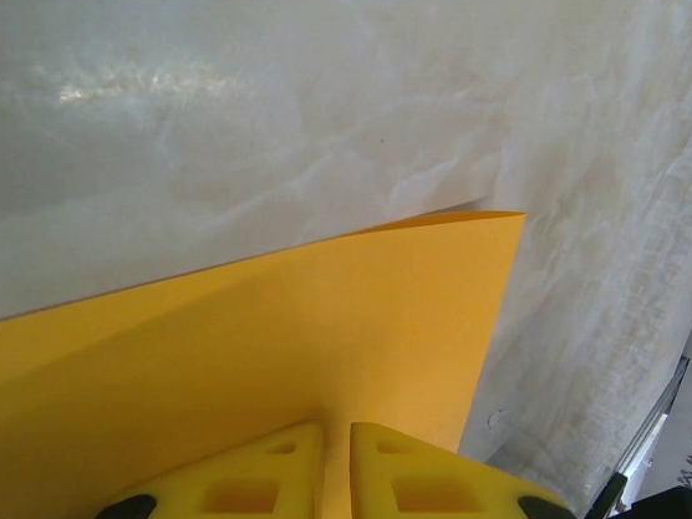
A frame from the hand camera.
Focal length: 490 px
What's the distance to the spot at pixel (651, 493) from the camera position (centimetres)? 67cm.
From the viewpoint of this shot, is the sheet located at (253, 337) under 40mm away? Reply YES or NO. NO.
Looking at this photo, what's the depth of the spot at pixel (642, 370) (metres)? 0.36m.
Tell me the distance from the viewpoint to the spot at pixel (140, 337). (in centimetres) 6cm.
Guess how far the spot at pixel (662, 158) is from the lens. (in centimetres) 21cm.
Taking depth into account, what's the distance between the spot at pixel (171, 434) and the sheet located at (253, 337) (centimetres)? 2cm.
